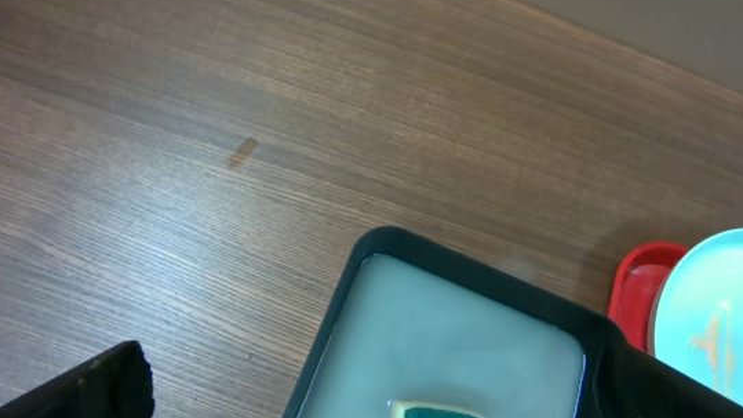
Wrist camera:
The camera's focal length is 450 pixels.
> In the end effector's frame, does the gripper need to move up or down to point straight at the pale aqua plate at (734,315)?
Down
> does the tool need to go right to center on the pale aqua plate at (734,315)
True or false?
True
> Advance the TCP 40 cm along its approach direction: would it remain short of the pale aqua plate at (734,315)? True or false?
False
